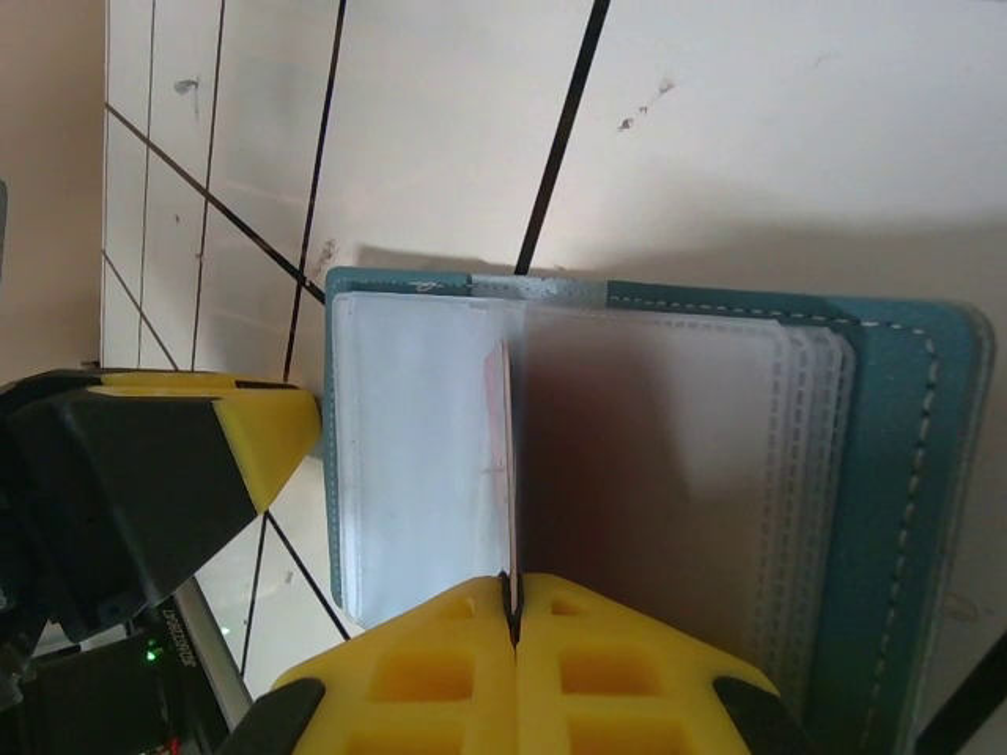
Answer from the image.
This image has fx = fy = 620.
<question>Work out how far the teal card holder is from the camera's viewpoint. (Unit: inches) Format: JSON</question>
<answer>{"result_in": 3.0}</answer>
